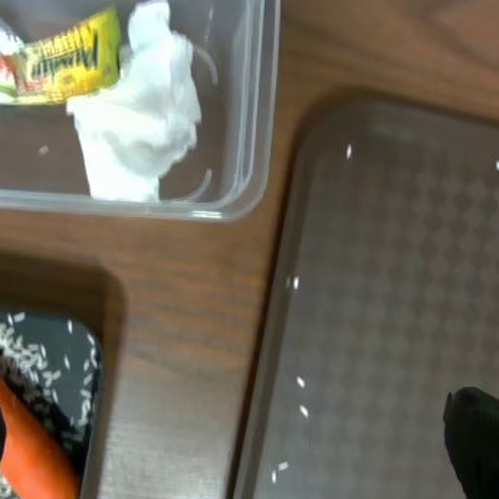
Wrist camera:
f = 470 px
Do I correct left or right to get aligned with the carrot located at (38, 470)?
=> left
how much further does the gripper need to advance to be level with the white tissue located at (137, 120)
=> 7.7 in
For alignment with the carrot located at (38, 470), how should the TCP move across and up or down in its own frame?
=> 3.9 in to the left; 5.6 in down
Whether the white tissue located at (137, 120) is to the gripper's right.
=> no
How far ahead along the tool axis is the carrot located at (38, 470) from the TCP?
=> 3.9 in
